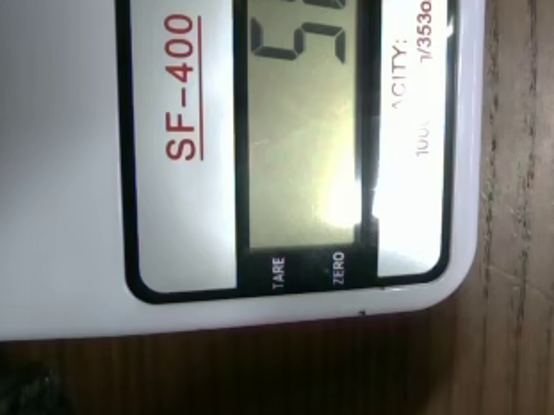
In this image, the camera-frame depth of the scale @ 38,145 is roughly 3.6in.
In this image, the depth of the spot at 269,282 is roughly 3.9in.
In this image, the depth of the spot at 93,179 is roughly 3.6in.
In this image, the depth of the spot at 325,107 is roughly 3.8in.
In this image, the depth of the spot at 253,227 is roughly 3.8in.
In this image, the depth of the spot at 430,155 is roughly 4.0in.
